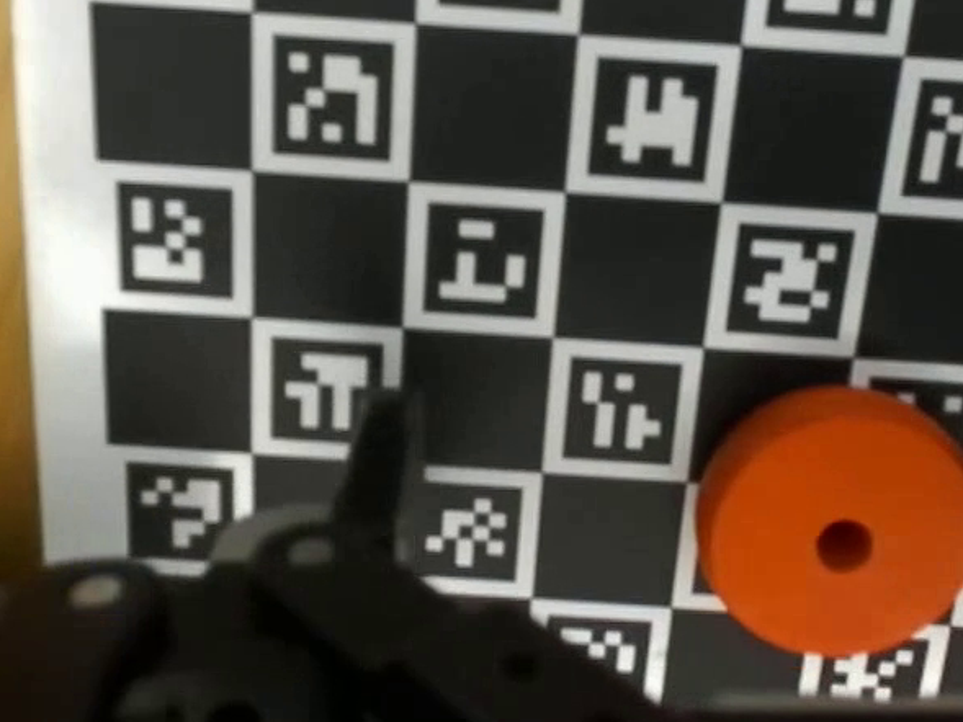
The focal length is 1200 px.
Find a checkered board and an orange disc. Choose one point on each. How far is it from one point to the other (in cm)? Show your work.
Checkered board: at (602, 103), depth ~ 14.9 cm
Orange disc: at (841, 512), depth ~ 15.5 cm
Difference across the image ~ 6.1 cm
Depth difference = 15.5 - 14.9 = 0.6 cm
Straight-line distance = sqrt(difference across the image**2 + depth difference**2) = sqrt(6.1**2 + 0.6**2) = 6.1 cm
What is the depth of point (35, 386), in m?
0.161
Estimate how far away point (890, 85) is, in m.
0.148
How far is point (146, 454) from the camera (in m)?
0.164
